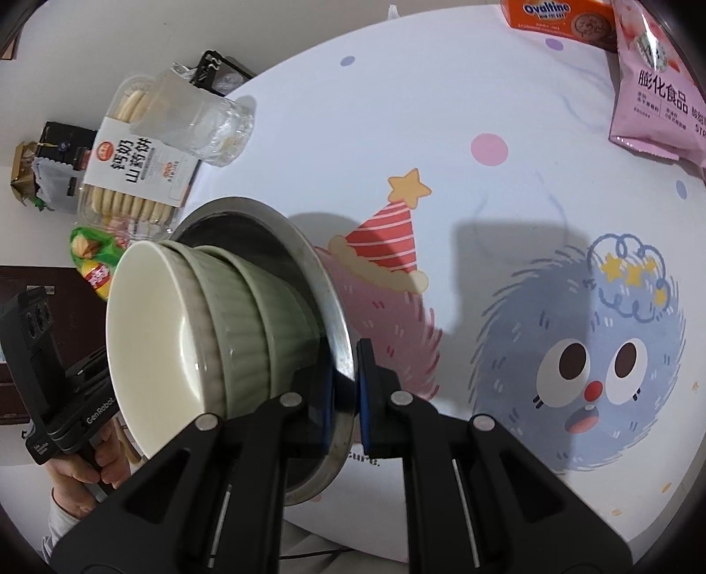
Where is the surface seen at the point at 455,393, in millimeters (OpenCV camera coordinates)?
(73, 75, 152)

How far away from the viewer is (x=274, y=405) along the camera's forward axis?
2.83 inches

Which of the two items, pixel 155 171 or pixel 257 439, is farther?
pixel 155 171

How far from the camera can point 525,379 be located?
129mm

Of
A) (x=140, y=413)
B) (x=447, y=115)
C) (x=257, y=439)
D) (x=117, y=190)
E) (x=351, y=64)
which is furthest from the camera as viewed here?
(x=117, y=190)

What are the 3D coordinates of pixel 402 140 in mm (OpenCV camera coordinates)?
(43, -97, 172)

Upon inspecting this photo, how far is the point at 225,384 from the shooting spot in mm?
88

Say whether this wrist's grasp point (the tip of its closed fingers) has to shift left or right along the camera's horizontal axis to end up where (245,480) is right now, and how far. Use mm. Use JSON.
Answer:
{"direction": "left", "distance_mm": 22}

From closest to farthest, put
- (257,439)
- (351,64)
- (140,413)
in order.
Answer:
1. (257,439)
2. (140,413)
3. (351,64)

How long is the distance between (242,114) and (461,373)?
1.019ft

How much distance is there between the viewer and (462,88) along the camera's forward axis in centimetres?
14.8

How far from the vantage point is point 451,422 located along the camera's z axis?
6.8cm

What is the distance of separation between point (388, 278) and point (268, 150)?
171mm

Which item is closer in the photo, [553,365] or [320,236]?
[553,365]

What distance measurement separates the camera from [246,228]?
13.6 centimetres

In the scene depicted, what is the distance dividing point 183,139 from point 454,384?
1.025ft

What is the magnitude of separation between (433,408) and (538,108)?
0.638 ft

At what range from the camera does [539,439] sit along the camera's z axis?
0.116 m

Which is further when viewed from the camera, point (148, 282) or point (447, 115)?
point (447, 115)

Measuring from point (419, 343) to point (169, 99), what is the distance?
28.4cm

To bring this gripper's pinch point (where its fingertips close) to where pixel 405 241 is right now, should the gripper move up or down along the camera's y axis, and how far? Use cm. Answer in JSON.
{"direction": "up", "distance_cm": 6.0}

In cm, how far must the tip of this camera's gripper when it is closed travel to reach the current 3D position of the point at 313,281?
4.3

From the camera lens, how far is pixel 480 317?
147 millimetres

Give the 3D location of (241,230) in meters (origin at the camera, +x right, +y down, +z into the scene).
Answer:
(-0.054, -0.025, 0.139)

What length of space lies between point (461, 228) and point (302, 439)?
14.4 centimetres

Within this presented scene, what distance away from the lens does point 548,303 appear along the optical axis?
12.6 centimetres

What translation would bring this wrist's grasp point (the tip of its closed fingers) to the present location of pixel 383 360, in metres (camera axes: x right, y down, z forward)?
(0.027, 0.020, 0.047)
